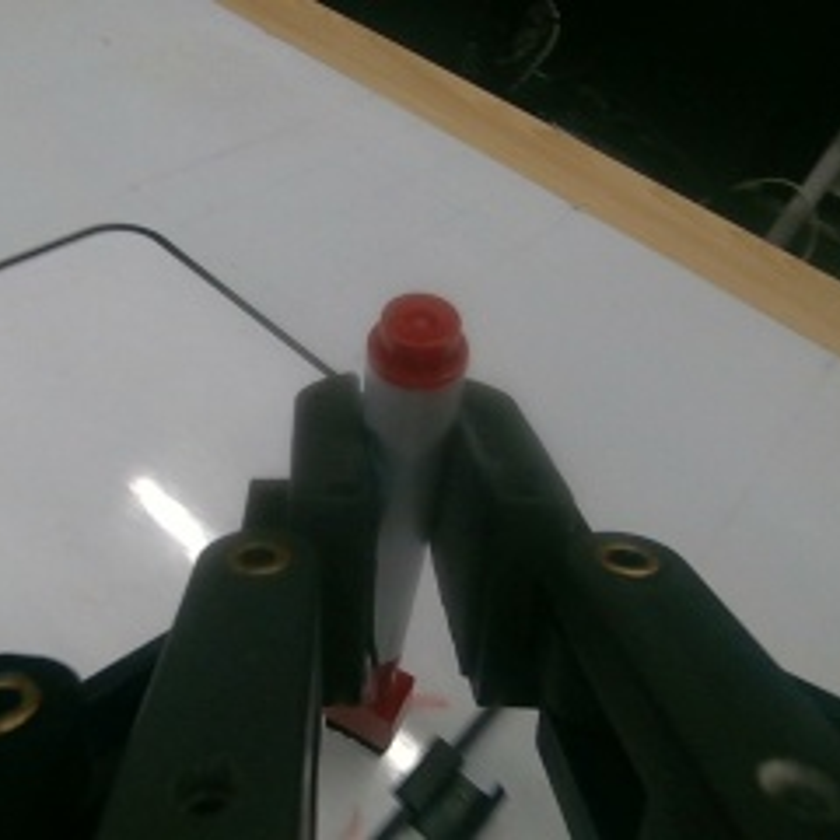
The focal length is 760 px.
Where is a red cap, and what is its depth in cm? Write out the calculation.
Location: (414, 341)
Opposite edges: (369, 341), (463, 341)
Apparent span = 463 - 369 = 94 px
Real span ~ 1.1 cm
Depth = focal length * real span / apparent span = 760 * 1.1 / 94 = 8.9 cm
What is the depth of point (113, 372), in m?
0.229
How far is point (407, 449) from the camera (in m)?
0.092
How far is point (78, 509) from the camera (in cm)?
19.6
